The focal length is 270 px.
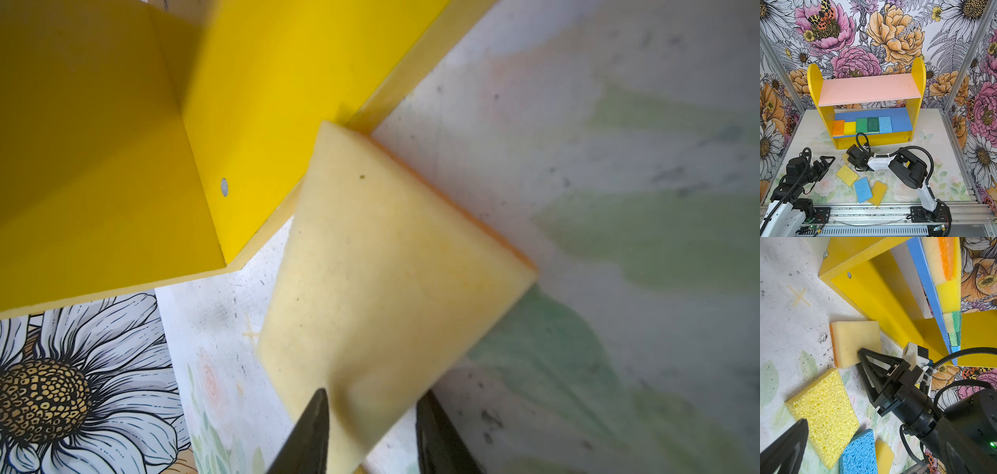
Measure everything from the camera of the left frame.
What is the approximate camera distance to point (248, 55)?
0.12 m

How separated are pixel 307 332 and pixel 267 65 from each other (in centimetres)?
10.2

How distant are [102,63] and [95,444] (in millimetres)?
459

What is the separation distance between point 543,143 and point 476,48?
29 mm

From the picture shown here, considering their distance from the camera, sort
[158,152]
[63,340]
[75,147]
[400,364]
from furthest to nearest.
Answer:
1. [63,340]
2. [158,152]
3. [75,147]
4. [400,364]

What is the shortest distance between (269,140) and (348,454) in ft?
0.40

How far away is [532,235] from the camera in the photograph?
0.218 ft

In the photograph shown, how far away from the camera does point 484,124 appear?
70mm

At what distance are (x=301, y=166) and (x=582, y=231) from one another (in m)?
0.09

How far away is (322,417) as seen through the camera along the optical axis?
81 mm

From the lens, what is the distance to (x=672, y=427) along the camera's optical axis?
5.5 cm

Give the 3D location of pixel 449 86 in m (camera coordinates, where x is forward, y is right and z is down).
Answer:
(0.075, 0.021, -0.043)

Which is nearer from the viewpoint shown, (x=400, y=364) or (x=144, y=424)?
(x=400, y=364)

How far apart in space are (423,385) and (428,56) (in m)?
0.08

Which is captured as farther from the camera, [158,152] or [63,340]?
[63,340]

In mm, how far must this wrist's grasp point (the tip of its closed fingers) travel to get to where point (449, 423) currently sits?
31

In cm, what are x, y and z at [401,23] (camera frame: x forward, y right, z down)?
(6.8, 0.7, -5.5)

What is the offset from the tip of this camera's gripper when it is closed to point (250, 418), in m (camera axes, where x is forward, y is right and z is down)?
(0.119, -0.097, 0.075)

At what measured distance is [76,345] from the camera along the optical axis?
370 mm

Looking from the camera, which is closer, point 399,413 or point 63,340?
point 399,413

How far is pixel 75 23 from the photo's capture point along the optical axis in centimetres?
15.5

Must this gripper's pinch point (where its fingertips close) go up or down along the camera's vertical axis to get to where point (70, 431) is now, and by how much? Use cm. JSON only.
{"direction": "down", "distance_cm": 17.0}

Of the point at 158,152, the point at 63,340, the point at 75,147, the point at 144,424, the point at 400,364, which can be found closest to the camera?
the point at 400,364

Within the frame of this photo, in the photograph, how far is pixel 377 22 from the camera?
2.85 inches

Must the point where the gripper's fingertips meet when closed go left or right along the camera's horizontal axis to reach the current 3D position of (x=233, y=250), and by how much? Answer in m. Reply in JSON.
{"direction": "left", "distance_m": 0.081}

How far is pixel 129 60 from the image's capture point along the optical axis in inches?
6.71

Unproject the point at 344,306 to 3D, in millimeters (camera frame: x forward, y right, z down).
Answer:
(84, -9, 17)
